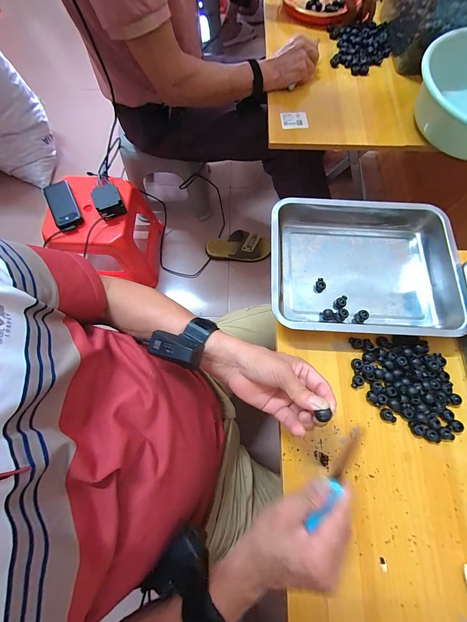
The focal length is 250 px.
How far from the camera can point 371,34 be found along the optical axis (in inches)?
25.69

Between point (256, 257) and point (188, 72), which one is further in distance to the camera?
point (256, 257)

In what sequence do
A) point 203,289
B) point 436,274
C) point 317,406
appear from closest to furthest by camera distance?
point 317,406 → point 436,274 → point 203,289

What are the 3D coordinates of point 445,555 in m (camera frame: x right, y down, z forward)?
(0.284, 0.328, 0.342)

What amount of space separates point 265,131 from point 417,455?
0.778 m

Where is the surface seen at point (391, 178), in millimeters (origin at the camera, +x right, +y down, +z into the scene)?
(758, -636, 1223)

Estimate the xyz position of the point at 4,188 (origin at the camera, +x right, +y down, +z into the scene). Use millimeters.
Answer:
(-992, -534, 1105)

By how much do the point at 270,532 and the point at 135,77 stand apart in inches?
31.72

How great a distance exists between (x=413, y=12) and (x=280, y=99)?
0.341 metres

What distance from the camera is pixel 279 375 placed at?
0.959 feet

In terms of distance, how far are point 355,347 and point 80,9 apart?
734 millimetres

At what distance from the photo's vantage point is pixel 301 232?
0.491 metres

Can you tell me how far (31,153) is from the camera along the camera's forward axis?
3.440 ft

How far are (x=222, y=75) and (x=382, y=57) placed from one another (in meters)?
0.446

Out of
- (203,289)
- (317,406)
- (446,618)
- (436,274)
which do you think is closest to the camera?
(317,406)

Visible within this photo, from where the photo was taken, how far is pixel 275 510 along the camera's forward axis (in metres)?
0.268

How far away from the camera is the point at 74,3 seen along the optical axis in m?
0.432

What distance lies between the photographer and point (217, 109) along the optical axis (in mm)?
601

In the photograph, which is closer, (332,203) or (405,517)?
(405,517)

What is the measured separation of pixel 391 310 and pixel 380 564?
0.361 meters

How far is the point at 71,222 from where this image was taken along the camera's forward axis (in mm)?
746

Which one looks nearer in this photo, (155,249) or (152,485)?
(152,485)

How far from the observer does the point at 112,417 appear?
26.9 centimetres
